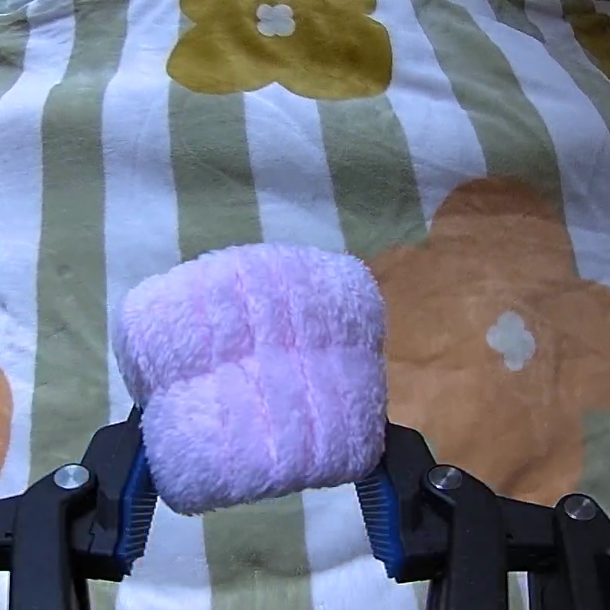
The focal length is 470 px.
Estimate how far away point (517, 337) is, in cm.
31.7
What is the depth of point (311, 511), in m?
0.282
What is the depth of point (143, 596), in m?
0.258
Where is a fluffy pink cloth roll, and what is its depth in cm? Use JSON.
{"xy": [253, 373], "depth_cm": 8.9}
